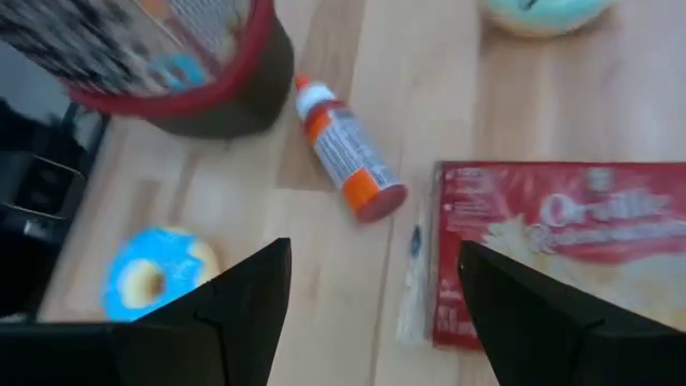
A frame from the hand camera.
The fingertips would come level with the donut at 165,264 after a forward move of 10 centimetres.
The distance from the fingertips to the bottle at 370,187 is 9 centimetres.
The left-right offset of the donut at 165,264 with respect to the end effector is 13 centimetres to the left.
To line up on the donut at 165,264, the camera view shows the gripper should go down.
